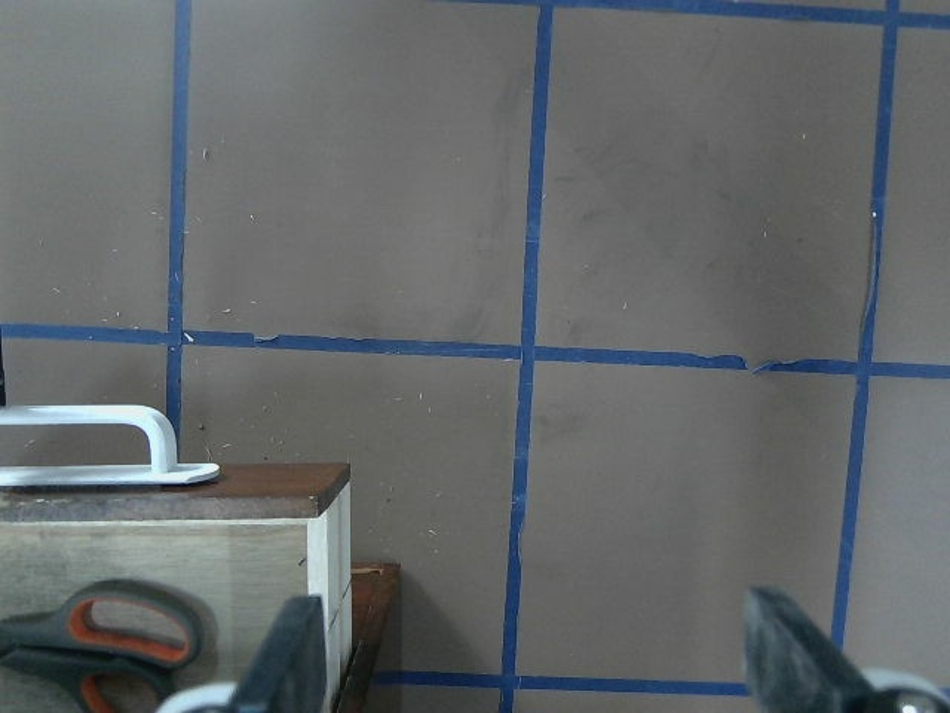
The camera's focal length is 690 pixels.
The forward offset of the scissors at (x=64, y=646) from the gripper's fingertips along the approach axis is 14.4 cm.
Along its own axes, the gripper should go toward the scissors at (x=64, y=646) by 20.4 cm to the left and 9.1 cm down.
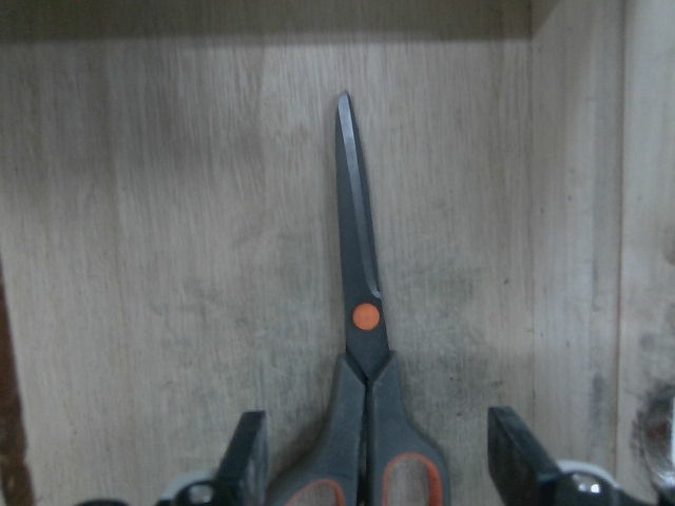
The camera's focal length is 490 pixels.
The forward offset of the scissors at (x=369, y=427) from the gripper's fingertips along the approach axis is 2.4 cm.
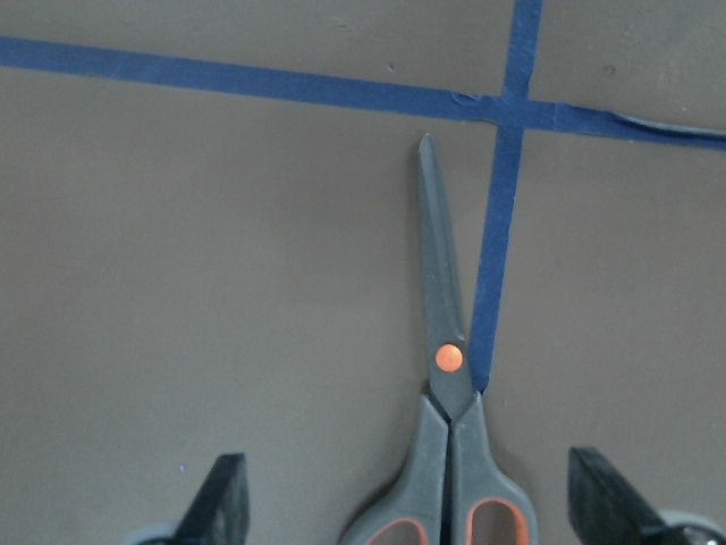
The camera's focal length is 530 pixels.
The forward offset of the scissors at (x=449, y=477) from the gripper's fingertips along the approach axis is 4.2 cm.
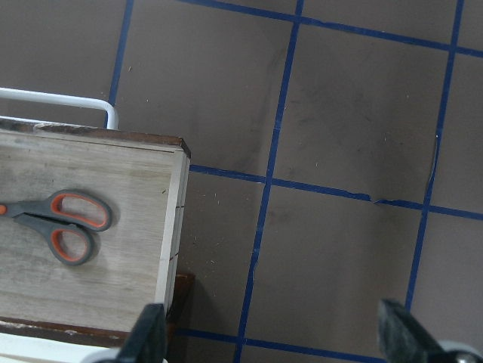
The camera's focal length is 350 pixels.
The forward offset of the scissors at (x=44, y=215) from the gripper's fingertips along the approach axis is 21.8 cm.
